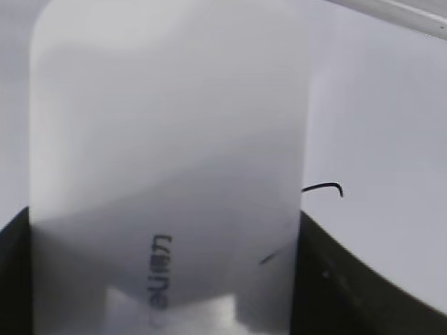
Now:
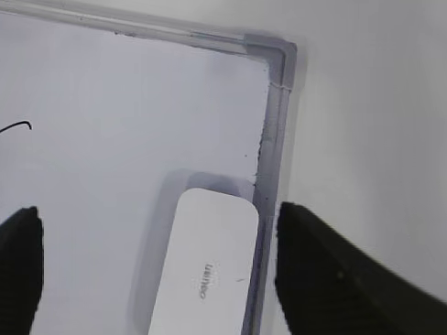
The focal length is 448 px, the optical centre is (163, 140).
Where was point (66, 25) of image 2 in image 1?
[416, 34]
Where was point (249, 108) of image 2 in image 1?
out of view
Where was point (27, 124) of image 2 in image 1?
[338, 187]
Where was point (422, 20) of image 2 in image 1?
out of view
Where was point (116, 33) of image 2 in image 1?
out of view
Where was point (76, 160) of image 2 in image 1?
[401, 252]
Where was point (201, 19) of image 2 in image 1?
out of view
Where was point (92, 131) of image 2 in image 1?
[430, 213]
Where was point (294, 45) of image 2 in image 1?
out of view
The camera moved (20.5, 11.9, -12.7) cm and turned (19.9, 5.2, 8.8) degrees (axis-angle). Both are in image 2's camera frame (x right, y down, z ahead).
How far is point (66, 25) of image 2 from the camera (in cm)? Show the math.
Match in image 1: (416, 34)
Lens distortion: small
Corrected for the turn = (416, 34) rotated by (-19.9, -5.2, -8.8) degrees = (352, 161)
Shift in x = 352 - 66 = 286 px
Pixels from centre = 352 - 163 = 189 px
Depth = (focal length × move right - pixels from centre × move ahead) / shift = (448 × 20.5 - 189 × (-12.7)) / 286 = (9184 - (-2400.3)) / 286 = 11584.3 / 286 = 40.5 cm
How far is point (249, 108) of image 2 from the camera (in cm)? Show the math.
Match in image 1: out of view, so can't triangulate
Depth ≈ 38.3 cm
